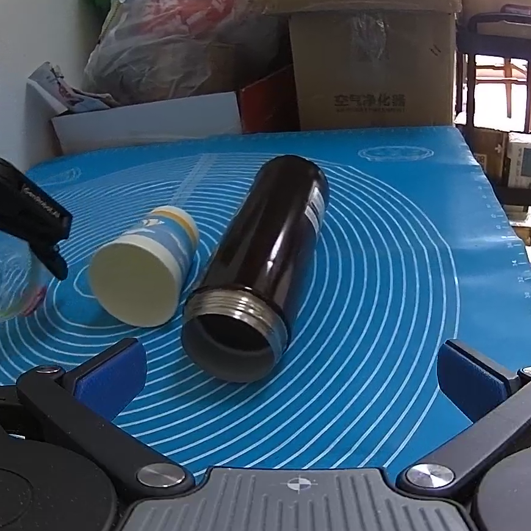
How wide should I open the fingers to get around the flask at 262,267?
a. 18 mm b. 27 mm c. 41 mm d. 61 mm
d.
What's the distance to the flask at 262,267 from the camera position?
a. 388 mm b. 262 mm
b.
